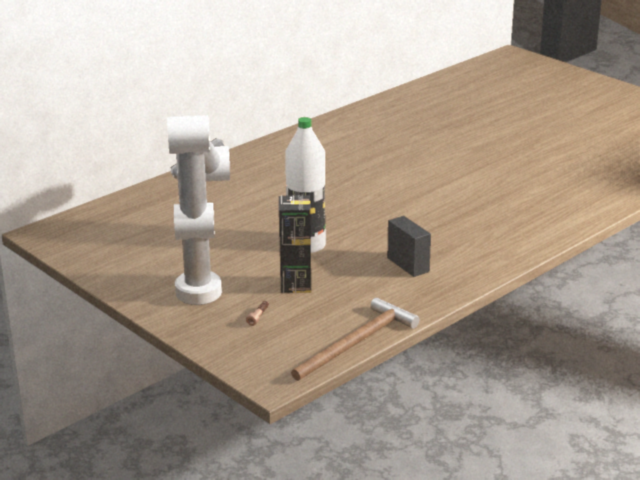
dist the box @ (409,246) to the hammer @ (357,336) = 0.31 m.
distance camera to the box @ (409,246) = 2.81 m.
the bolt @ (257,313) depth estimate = 2.67 m.
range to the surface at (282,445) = 3.30 m.
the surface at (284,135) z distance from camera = 3.50 m.
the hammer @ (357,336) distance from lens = 2.58 m.
